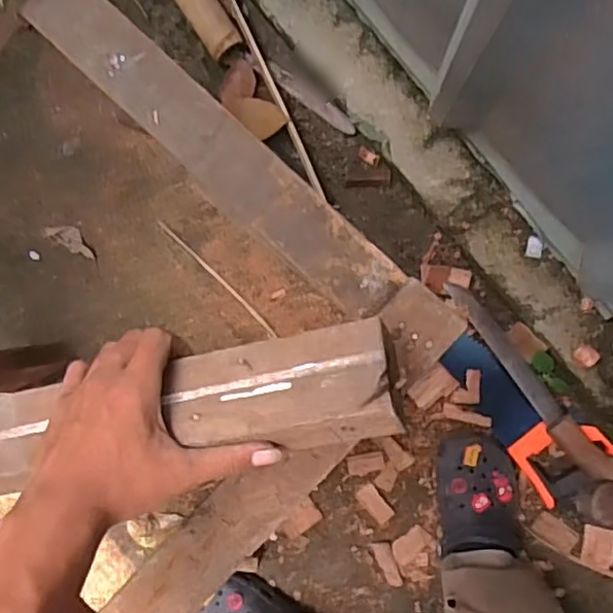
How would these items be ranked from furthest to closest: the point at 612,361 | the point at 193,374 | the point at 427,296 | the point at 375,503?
1. the point at 375,503
2. the point at 612,361
3. the point at 427,296
4. the point at 193,374

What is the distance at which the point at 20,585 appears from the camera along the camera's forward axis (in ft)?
1.029

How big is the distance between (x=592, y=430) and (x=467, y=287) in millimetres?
258

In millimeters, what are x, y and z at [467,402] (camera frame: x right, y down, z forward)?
(225, 134, 906)

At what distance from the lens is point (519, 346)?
0.882 m

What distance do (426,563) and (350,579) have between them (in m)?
0.112

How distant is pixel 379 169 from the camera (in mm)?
916

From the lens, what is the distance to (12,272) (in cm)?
96.8

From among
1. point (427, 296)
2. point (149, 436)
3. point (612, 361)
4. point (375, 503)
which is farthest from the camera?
point (375, 503)

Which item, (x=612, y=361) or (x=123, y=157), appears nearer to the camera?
(x=612, y=361)

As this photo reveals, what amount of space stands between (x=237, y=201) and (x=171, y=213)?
454 millimetres

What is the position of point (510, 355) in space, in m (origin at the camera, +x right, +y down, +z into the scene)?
(0.279, 0.068, 0.888)

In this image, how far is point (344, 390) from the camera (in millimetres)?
376

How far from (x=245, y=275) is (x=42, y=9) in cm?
46.6

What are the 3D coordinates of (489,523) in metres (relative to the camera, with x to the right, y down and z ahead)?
(0.240, 0.284, 0.842)

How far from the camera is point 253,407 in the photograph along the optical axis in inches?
15.32

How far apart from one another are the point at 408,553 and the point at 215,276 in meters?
0.488

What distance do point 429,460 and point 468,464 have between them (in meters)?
0.073

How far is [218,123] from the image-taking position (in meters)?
0.509

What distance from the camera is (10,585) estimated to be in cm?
31.3

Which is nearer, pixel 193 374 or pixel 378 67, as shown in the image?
pixel 193 374

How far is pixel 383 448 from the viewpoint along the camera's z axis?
0.914 meters
